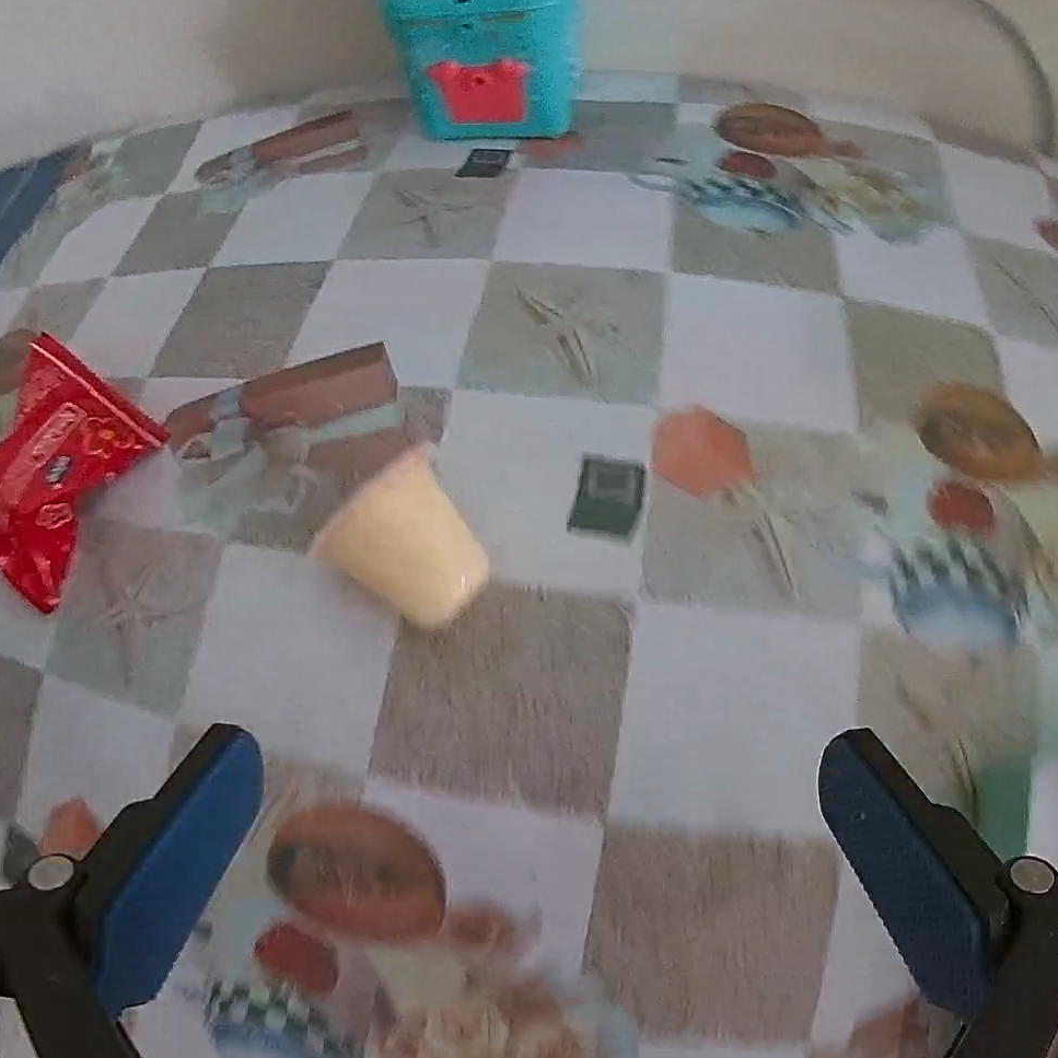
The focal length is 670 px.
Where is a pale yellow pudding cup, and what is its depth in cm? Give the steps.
Position in the image: (406, 541)
Endpoints: (357, 491), (470, 604)
Size in pixels = √((470 - 357)² + (604 - 491)²) = 160 px
True size ≈ 4.0 cm
Distance = focal length · true size / size in pixels = 670 · 4.0 / 160 = 16.8 cm
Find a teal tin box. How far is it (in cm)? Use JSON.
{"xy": [484, 46], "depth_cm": 21.6}
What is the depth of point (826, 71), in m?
0.26
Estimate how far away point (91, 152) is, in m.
0.32
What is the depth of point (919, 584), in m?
0.18
